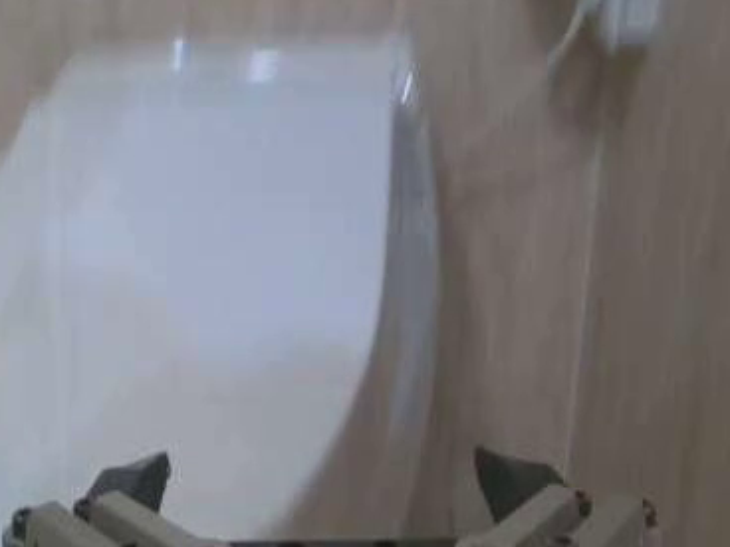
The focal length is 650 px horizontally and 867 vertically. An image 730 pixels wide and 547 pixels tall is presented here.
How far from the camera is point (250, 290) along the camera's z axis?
44.5 cm

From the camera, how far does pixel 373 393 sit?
0.42 m

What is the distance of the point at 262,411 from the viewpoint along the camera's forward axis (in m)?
0.38

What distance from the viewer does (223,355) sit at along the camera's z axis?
0.40 metres
